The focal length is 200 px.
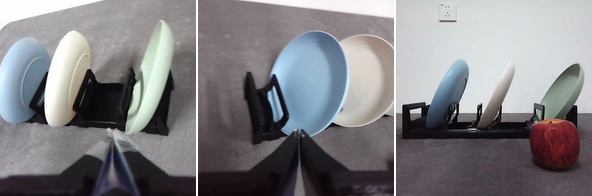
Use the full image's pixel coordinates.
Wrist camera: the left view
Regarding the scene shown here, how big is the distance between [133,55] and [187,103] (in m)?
0.203

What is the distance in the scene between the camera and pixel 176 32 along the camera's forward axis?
51.3cm

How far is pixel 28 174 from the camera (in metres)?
0.462

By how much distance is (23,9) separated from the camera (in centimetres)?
92.8

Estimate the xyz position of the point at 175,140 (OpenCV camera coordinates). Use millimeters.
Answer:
(141, 77, 366)

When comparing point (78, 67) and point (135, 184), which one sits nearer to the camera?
point (135, 184)

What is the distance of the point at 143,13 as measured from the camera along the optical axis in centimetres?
61.9

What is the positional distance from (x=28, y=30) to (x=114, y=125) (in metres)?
0.654

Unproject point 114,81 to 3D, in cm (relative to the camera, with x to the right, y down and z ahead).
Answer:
(4.1, -4.1, 51.4)

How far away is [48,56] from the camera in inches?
20.43

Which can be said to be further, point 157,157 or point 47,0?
point 47,0

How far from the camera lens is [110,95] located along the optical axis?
0.490 m

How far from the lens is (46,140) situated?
49.7cm

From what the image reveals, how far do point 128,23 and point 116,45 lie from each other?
9.4 centimetres

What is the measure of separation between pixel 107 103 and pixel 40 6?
630mm

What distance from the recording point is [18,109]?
0.437m

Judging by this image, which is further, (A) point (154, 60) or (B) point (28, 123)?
(B) point (28, 123)
